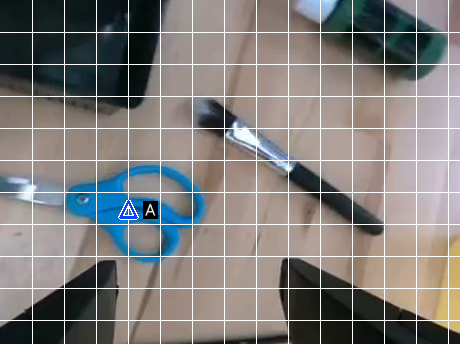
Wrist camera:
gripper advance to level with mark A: 0.127 meters
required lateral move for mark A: left
